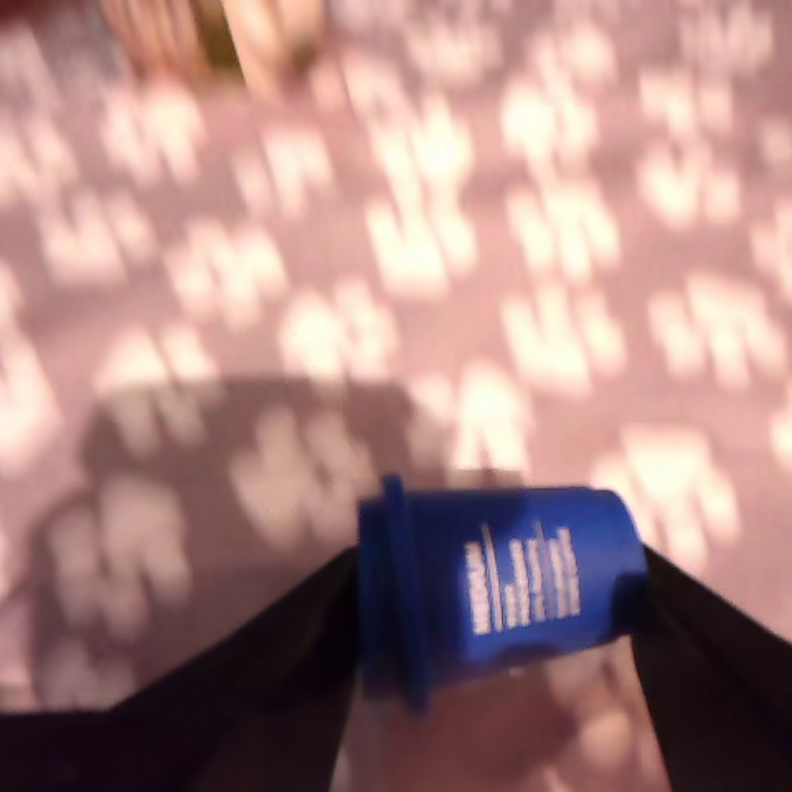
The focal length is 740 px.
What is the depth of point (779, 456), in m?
0.179
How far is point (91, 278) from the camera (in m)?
0.218
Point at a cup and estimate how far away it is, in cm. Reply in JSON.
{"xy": [480, 581], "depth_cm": 10.1}
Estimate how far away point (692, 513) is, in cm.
17.3
